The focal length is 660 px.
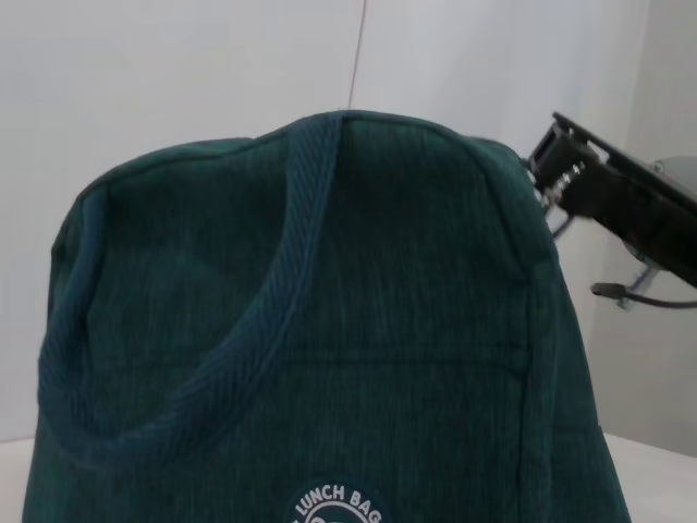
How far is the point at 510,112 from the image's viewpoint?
98.8cm

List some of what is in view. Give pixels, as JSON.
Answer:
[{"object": "round logo", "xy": [332, 507]}]

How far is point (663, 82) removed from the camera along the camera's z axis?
4.812 feet

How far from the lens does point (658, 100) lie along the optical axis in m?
1.471

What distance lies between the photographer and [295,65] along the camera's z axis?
610 mm

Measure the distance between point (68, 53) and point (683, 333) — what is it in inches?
53.39

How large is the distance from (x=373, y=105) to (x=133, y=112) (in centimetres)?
30.3

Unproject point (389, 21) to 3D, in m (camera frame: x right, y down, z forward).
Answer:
(0.052, -0.261, 0.716)

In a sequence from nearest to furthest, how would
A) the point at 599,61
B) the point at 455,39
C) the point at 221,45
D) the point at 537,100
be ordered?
the point at 221,45 < the point at 455,39 < the point at 537,100 < the point at 599,61

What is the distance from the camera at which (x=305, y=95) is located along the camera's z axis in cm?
62.7

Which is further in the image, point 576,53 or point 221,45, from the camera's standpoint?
point 576,53

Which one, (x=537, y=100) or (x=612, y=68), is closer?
(x=537, y=100)

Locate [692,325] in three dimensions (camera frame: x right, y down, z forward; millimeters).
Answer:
(735, 127, 1405)

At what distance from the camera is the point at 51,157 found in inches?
17.33

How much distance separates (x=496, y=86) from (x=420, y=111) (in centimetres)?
20.2

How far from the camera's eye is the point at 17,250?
43.2 cm

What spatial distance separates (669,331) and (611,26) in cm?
64.2

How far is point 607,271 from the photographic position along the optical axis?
1.499 metres
